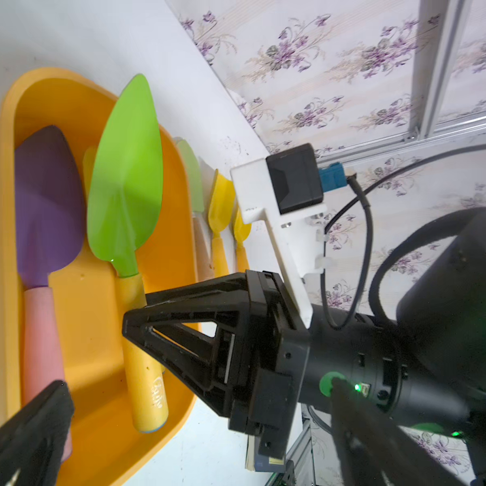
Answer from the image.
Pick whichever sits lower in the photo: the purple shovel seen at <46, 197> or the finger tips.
In the photo, the finger tips appear lower than the purple shovel seen at <46, 197>.
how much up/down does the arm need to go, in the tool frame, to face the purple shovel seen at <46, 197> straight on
Shift 0.022m up to line up.
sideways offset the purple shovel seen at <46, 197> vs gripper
I'd say 0.119m to the left.
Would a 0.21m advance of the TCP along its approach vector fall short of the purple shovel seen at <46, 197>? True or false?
false
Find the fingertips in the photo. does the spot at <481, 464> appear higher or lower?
The spot at <481, 464> is lower in the photo.
